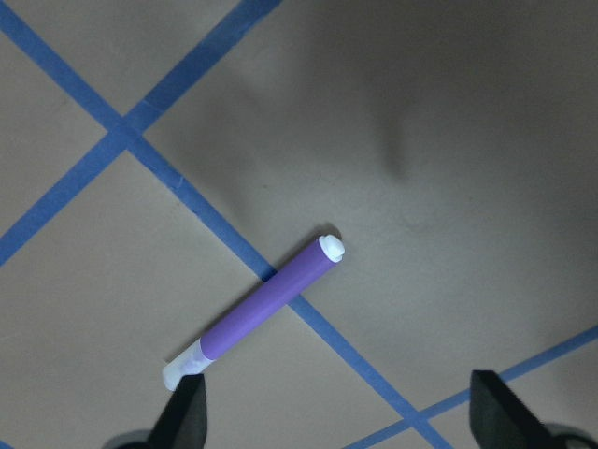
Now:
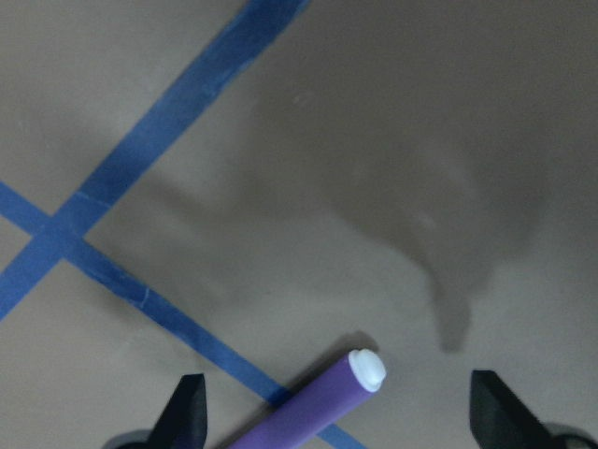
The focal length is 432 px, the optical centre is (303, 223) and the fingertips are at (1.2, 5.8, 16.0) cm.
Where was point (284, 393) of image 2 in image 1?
[271, 271]
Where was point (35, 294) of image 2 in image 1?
[102, 176]
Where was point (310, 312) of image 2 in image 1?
[294, 204]
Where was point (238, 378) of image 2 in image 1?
[239, 255]
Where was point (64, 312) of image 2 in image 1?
[121, 193]
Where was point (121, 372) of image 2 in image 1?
[152, 247]
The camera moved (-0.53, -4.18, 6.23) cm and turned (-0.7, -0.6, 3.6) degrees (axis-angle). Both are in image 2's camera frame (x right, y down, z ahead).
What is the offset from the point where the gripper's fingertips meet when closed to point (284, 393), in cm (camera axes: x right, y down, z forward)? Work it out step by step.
In image 1: (271, 271)
Lens distortion: small
Without the rotation = (271, 271) rotated by (0.7, 0.6, -3.6) degrees = (278, 267)
Disparity in y = 267 − 393 = -126 px
Pixels from centre = 267 − 223 = 44 px
Depth = (focal length × move down − pixels from centre × move ahead) / disparity = (432 × (-4.18) − 44 × 6.23) / (-126) = (-1805.76 − 274.12) / (-126) = -2079.88 / (-126) = 16.5 cm
Right of the camera = (x − centre x) × depth / focal length = (284 − 303) × 16.5 / 432 = -0.7 cm
Down from the camera = (y − centre y) × depth / focal length = (393 − 223) × 16.5 / 432 = 6.5 cm
Offset = (right, down, depth) − fingertips = (-0.7, 6.5, 16.5) − (1.2, 5.8, 16.0) = (-1.9, 0.7, 0.5) cm
Between the fingers? yes
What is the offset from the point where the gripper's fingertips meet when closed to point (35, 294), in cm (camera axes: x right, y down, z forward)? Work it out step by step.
In image 1: (102, 176)
Lens distortion: small
Without the rotation = (102, 176) rotated by (0.7, 0.6, -3.6) degrees = (105, 183)
Disparity in y = 183 − 294 = -111 px
Pixels from centre = 183 − 223 = -40 px
Depth = (focal length × move down − pixels from centre × move ahead) / disparity = (432 × (-4.18) − (-40) × 6.23) / (-111) = (-1805.76 − (-249.2)) / (-111) = -1556.56 / (-111) = 14.0 cm
Right of the camera = (x − centre x) × depth / focal length = (35 − 303) × 14.0 / 432 = -8.7 cm
Down from the camera = (y − centre y) × depth / focal length = (294 − 223) × 14.0 / 432 = 2.3 cm
Offset = (right, down, depth) − fingertips = (-8.7, 2.3, 14.0) − (1.2, 5.8, 16.0) = (-9.9, -3.5, -2.0) cm
Between the fingers? no
